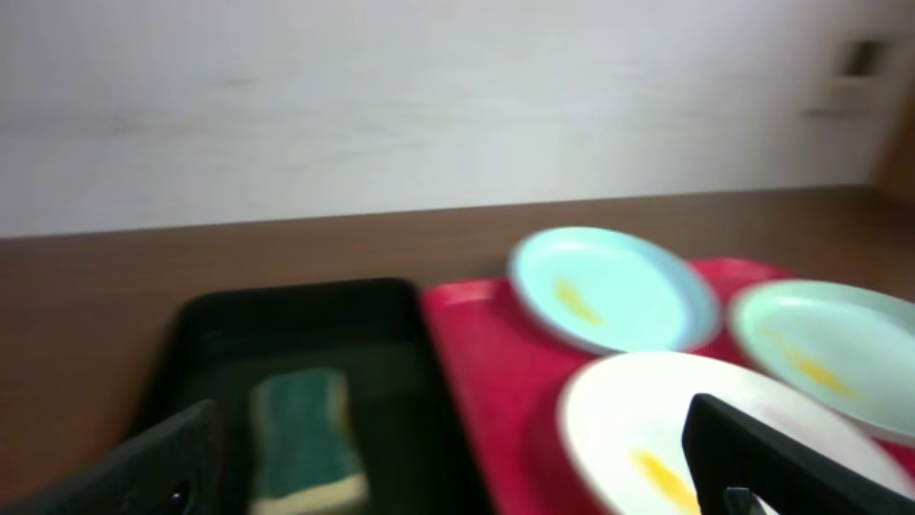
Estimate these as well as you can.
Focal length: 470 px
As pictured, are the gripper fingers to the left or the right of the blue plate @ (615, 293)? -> Left
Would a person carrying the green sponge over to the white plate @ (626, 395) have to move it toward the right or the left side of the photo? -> Right
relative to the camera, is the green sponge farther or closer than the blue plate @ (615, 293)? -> Closer
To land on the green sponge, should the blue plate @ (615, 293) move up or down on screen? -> Down
